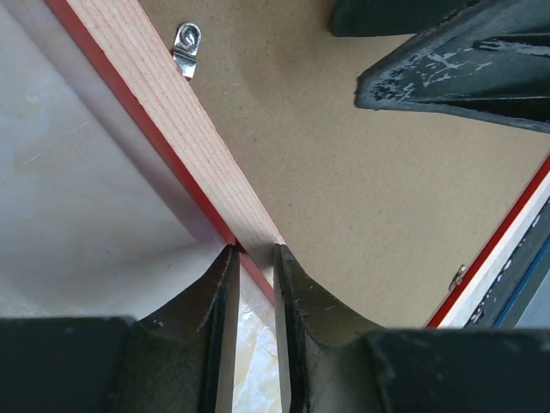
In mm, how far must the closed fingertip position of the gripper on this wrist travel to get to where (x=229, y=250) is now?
18

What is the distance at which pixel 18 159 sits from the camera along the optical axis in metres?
0.10

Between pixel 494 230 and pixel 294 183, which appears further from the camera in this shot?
pixel 494 230

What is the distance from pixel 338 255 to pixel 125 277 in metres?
0.11

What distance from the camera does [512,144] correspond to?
300 millimetres

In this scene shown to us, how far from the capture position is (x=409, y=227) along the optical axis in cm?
23.6

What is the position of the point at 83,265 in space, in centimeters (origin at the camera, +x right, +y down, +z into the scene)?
(-6.6, 2.0, 12.4)

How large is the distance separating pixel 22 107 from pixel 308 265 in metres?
0.14

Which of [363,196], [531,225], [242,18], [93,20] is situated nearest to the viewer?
[93,20]

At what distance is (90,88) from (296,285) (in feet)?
0.28

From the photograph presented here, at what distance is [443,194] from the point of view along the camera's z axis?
25.2 centimetres

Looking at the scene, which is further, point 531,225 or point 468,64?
point 531,225

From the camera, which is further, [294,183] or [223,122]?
[294,183]

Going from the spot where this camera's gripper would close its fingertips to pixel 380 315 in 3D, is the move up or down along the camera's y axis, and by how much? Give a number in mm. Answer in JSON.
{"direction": "down", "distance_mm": 53}

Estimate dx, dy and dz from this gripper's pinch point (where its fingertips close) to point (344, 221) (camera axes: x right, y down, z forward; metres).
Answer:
(0.043, -0.012, 0.046)

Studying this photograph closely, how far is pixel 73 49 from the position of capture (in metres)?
0.10

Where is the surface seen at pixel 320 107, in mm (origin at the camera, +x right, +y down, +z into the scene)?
(19, -43, 162)

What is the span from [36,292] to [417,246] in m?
0.22

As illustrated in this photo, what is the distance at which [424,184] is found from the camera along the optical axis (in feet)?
0.76

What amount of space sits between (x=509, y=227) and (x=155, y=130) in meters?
0.38

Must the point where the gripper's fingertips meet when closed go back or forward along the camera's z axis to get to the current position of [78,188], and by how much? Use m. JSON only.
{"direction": "back", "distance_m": 0.033}

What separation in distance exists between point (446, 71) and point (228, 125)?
0.239ft

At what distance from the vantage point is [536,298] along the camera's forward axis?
49.6 centimetres

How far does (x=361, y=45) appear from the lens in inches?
6.66

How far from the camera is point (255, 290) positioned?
17.8 centimetres

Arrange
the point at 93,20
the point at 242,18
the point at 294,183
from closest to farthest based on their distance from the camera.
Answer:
the point at 93,20 → the point at 242,18 → the point at 294,183

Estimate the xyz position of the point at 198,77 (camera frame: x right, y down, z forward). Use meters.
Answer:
(-0.026, -0.044, 0.124)
